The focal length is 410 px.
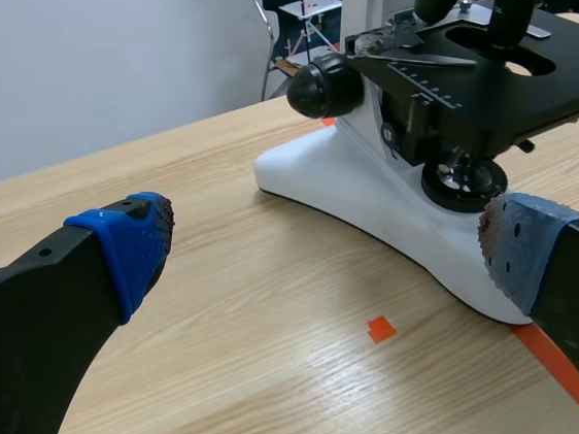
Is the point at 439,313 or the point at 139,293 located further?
the point at 439,313

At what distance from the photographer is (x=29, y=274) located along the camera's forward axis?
69 mm

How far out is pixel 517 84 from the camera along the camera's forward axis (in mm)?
217

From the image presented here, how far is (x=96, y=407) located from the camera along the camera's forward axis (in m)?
0.302

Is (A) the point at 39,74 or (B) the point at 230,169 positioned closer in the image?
(B) the point at 230,169

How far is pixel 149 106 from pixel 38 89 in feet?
1.093

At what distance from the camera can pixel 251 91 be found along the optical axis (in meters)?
1.658

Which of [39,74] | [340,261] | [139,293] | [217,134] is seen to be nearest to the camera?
[139,293]

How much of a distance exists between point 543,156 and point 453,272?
0.801 ft

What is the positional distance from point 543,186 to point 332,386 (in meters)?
0.308

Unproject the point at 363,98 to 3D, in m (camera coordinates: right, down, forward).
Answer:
(0.064, -0.103, 0.352)

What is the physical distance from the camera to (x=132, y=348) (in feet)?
1.095

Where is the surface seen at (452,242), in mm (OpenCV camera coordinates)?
(123, 19, 303)

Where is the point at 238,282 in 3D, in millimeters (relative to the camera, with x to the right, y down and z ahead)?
(-46, 60, 370)

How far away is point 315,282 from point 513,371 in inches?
6.51

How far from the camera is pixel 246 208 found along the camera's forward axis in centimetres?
43.7

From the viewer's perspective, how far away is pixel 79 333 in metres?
0.083

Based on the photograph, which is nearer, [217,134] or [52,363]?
[52,363]

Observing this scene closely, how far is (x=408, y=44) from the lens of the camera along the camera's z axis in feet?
0.842

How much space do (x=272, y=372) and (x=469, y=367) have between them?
146 mm

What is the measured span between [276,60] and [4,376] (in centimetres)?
139.5

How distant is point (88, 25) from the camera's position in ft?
3.773

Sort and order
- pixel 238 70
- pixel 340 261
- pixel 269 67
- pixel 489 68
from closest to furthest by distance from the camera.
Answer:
1. pixel 489 68
2. pixel 340 261
3. pixel 269 67
4. pixel 238 70
